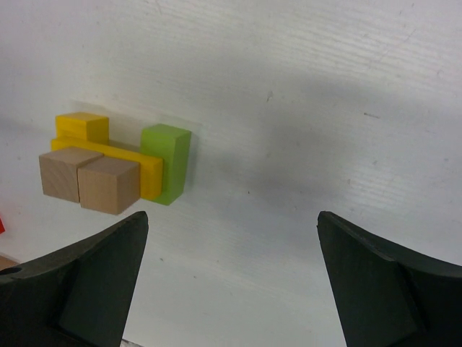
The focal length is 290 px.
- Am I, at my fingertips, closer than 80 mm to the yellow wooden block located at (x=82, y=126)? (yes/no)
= No
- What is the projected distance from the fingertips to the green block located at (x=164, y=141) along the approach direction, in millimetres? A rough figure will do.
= 50
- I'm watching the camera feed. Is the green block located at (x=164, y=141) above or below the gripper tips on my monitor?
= Above
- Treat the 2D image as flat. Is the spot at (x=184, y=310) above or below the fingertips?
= Below
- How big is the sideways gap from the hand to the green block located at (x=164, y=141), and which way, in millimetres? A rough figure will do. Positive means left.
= +44
